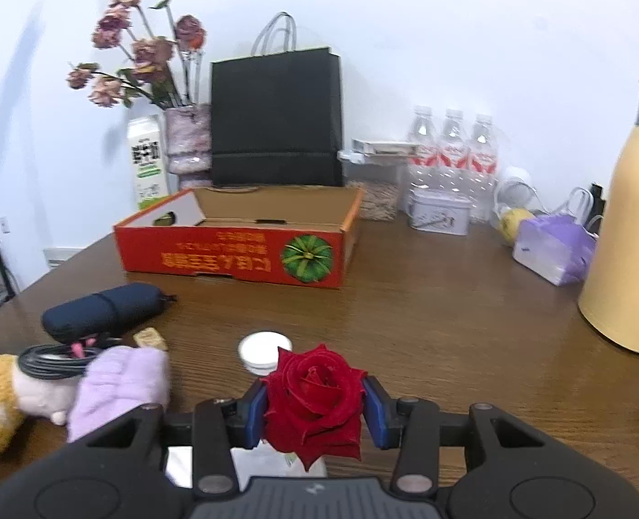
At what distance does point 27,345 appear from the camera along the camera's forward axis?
28.1 centimetres

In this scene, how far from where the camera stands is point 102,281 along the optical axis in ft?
1.38

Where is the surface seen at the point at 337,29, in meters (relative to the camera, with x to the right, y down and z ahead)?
(0.038, -0.482, 0.585)

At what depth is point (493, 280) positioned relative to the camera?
408mm

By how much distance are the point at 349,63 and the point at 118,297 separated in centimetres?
60.0

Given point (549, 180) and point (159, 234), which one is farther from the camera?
point (549, 180)

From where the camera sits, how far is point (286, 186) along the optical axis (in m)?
0.57

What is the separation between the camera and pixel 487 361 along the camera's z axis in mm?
267

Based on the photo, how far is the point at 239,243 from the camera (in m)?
0.38

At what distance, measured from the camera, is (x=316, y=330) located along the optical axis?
314 mm

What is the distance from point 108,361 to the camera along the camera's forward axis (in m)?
0.20

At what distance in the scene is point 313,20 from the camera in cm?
58.6

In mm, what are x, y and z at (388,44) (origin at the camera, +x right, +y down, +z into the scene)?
(138, -441, 576)

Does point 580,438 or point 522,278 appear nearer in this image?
point 580,438

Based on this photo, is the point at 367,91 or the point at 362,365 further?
the point at 367,91

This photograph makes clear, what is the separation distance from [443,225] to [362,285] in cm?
25.5

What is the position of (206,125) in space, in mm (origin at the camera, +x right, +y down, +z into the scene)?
(-227, -281, 630)

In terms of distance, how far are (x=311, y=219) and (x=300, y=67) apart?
28.3 cm

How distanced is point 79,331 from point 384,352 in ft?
0.93

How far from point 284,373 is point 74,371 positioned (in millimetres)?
184

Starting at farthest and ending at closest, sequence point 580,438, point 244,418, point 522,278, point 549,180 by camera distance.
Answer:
point 549,180, point 522,278, point 580,438, point 244,418

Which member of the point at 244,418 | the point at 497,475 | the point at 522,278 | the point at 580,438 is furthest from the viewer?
the point at 522,278

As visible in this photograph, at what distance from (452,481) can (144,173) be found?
28.77 inches
